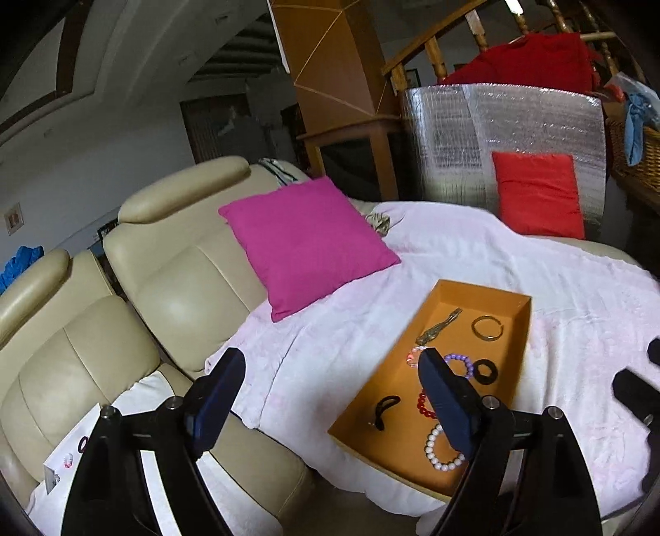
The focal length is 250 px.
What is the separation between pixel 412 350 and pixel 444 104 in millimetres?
1085

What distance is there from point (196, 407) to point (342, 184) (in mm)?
1231

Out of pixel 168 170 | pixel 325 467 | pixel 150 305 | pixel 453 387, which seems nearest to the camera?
pixel 453 387

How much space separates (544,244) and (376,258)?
22.37 inches

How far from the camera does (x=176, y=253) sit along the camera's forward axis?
0.642 metres

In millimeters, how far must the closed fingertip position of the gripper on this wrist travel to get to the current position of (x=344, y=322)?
424

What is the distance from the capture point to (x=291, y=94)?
3.786 metres

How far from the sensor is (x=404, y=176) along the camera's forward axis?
1108 mm

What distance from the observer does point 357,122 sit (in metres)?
0.919

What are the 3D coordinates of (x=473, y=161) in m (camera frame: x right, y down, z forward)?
(0.666, -0.566, 0.935)

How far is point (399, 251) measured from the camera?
31.42 inches

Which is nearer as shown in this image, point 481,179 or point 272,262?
point 272,262

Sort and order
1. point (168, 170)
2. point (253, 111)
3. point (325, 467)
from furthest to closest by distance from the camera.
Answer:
point (253, 111) > point (168, 170) > point (325, 467)

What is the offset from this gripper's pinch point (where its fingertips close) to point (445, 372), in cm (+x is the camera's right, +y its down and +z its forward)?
(4.8, 0.2, -3.8)

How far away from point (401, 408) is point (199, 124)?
16.472 ft

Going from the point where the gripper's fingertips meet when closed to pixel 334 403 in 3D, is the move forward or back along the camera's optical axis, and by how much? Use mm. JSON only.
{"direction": "forward", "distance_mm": 256}

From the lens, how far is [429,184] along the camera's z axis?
1130 mm

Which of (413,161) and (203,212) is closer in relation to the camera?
(203,212)

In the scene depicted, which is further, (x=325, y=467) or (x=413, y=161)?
(x=413, y=161)

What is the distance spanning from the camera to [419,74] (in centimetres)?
298.8

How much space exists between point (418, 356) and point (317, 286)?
1.029 feet

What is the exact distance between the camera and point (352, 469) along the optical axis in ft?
1.041

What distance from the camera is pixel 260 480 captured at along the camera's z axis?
0.313 meters

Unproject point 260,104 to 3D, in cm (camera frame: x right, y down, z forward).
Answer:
(-137.8, -359.7, 405.3)

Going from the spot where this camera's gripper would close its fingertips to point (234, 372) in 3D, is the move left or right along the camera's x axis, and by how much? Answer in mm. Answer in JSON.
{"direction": "left", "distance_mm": 42}

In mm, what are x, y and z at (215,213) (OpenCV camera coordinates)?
(-375, -229, 753)

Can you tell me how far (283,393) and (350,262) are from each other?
373 mm
